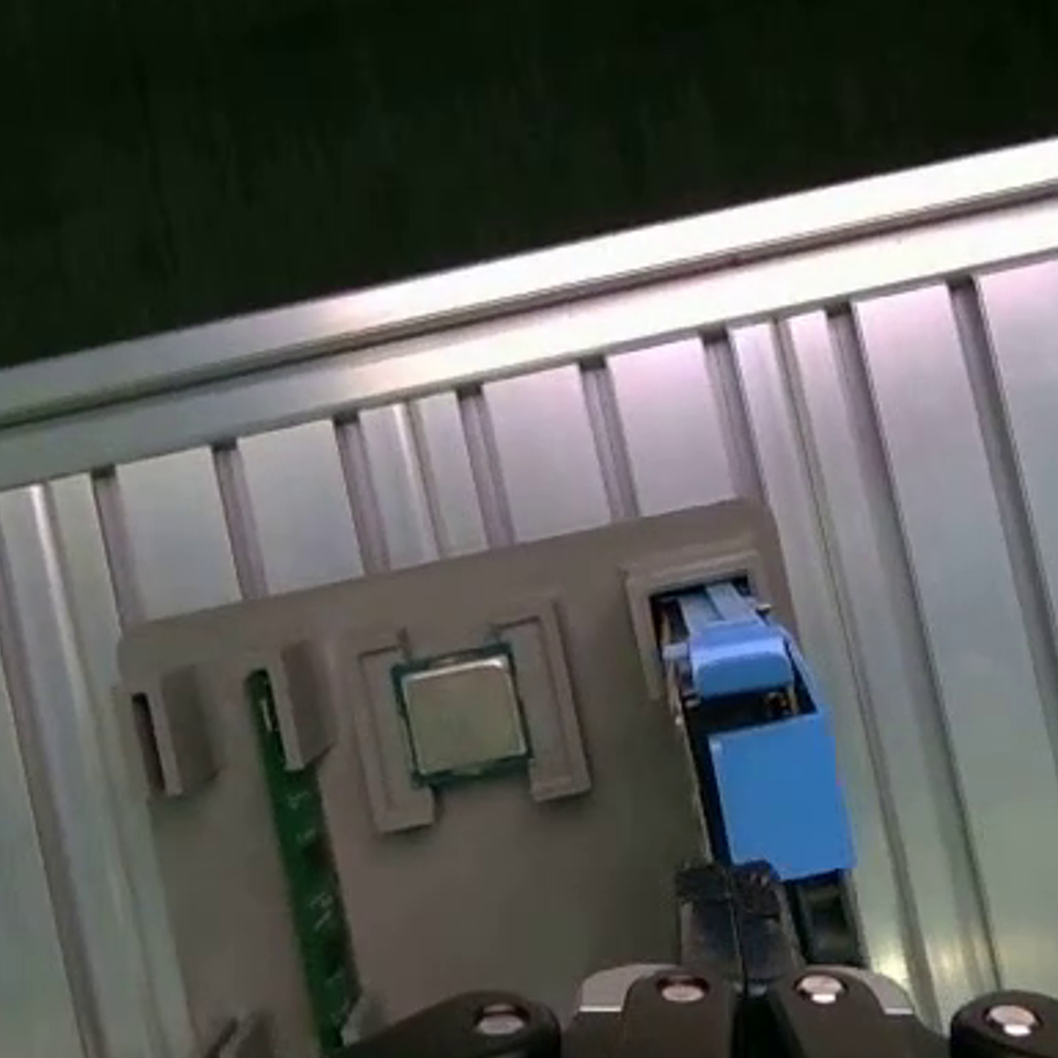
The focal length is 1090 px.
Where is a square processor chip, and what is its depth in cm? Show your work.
Position in the image: (463, 713)
Endpoints: (450, 654), (476, 777)
Size in the image = √((476 − 450)² + (777 − 654)²) = 126 px
Physical size ≈ 3.7 cm
Depth = focal length × physical size ÷ size in the image = 1090 × 3.7 ÷ 126 = 32.0 cm
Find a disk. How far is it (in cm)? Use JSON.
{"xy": [759, 754], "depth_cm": 18.8}
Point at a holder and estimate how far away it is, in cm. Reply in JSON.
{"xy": [564, 924], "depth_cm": 33.0}
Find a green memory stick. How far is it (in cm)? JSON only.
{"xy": [303, 867], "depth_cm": 31.3}
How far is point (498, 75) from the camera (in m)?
1.145
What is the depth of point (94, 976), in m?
0.335
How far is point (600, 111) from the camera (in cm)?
114.2
